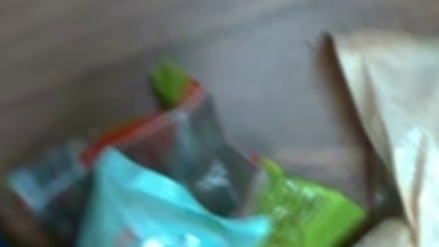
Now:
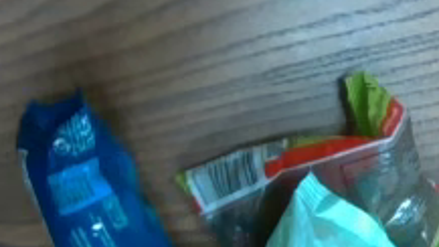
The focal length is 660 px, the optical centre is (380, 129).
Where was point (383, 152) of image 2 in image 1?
[181, 124]
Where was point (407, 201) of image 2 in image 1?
[212, 166]
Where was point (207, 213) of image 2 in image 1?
[37, 210]
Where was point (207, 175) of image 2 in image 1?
[27, 171]
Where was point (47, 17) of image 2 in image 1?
out of view
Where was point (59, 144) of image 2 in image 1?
out of view
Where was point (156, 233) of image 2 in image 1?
out of view
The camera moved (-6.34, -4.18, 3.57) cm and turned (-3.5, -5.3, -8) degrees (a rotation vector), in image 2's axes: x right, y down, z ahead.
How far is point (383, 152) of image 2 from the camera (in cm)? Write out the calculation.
Same point in image 1: (181, 124)
Lens distortion: small
With the camera's turn undone = (181, 124) rotated by (3.5, 5.3, 8) degrees = (251, 61)
Shift in x = 251 − 383 = -132 px
Pixels from centre = 251 − 380 = -129 px
Depth = (focal length × move right − pixels from centre × move ahead) ÷ shift = (660 × (-6.34) − (-129) × 3.57) ÷ (-132) = (-4184.4 − (-460.53)) ÷ (-132) = -3723.87 ÷ (-132) = 28.2 cm
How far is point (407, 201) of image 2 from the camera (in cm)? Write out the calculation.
Same point in image 1: (212, 166)
Lens distortion: small
With the camera's turn undone = (212, 166) rotated by (3.5, 5.3, 8) degrees = (275, 106)
Shift in x = 275 − 407 = -132 px
Pixels from centre = 275 − 380 = -105 px
Depth = (focal length × move right − pixels from centre × move ahead) ÷ shift = (660 × (-6.34) − (-105) × 3.57) ÷ (-132) = (-4184.4 − (-374.85)) ÷ (-132) = -3809.55 ÷ (-132) = 28.9 cm
